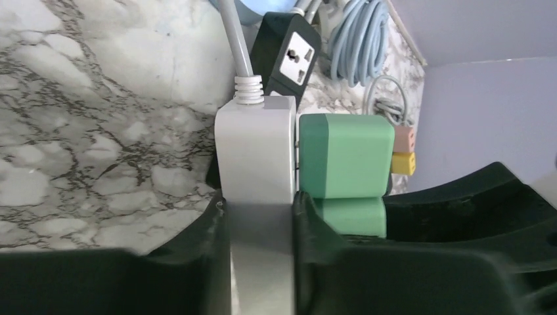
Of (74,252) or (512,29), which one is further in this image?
(512,29)

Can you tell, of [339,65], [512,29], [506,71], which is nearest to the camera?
[339,65]

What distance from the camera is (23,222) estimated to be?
0.508 feet

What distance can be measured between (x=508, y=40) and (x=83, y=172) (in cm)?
81.8

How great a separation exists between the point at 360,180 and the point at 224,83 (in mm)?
161

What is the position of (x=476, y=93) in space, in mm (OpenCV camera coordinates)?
(519, -179, 749)

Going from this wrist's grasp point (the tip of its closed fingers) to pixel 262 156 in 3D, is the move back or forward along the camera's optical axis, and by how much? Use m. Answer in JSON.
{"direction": "back", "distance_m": 0.033}

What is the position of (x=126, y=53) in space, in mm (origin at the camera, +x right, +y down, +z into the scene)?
(-102, -70, 185)

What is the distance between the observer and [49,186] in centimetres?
16.2

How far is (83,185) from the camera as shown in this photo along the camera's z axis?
17.5cm

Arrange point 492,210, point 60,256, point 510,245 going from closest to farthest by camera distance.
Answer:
1. point 60,256
2. point 510,245
3. point 492,210

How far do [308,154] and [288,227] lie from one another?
3.6 centimetres

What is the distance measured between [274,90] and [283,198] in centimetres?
12.9

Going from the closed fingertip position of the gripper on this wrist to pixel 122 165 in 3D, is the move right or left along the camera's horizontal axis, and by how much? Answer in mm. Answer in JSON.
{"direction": "left", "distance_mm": 100}

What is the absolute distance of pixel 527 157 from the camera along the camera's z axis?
26.60 inches

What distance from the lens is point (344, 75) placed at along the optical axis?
1.181 ft

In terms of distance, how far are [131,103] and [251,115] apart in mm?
120

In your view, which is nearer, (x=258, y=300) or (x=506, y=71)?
(x=258, y=300)

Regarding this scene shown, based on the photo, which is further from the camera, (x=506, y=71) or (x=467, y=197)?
(x=506, y=71)

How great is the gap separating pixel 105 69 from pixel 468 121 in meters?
0.841

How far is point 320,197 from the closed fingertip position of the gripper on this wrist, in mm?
28

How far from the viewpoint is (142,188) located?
20.4 centimetres

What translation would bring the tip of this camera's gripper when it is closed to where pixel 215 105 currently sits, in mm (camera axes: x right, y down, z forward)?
(-50, -66, 97)

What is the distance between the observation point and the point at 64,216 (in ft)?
0.554

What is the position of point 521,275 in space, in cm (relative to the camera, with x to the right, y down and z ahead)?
(11.0, 5.3, 12.9)

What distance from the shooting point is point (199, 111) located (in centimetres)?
23.4

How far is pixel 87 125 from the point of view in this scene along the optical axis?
172 millimetres
